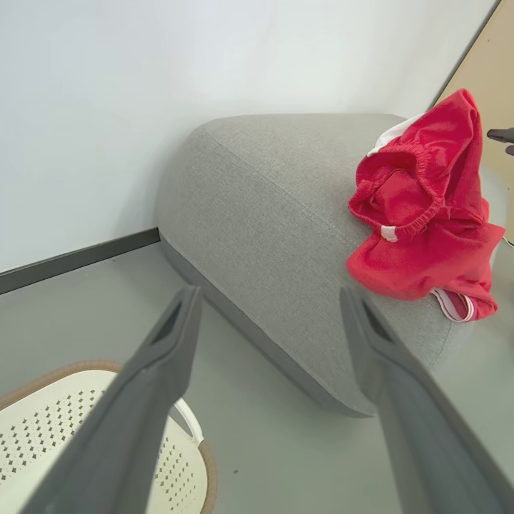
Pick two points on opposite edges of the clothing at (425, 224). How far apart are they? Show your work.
Physical span ≈ 22.4 cm
Endpoints: (422, 297), (431, 109)
Span in the image = √((431 - 422)² + (297 - 109)²) = 188 px
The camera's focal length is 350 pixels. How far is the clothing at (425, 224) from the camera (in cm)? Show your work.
Depth = focal length × physical span / span in the image = 350 × 22.4 / 188 = 41.7 cm
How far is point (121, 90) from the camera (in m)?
0.495
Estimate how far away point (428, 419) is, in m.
0.063
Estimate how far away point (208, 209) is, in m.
0.573
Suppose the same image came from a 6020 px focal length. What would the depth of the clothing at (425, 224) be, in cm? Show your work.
Depth = focal length × physical span / span in the image = 6020 × 22.4 / 188 = 717.3 cm
